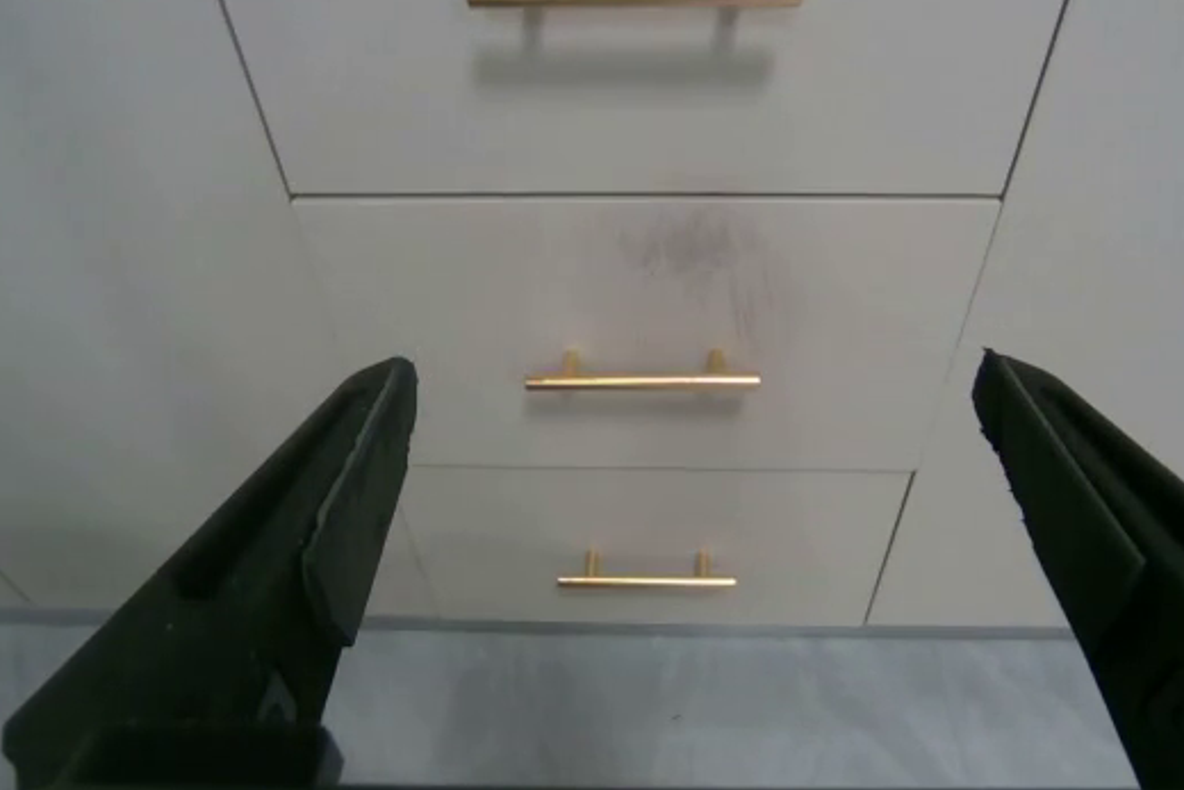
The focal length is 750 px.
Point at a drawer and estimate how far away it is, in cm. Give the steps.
Pixel: (854, 94)
Endpoints: (258, 89), (1032, 89)
Apparent size = 1032 − 258 = 774 px
Physical size ≈ 39.0 cm
Distance from the camera = focal length × physical size ÷ apparent size = 750 × 39.0 ÷ 774 = 37.8 cm
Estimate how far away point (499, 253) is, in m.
0.443
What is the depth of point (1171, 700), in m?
0.077
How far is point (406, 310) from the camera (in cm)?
47.6
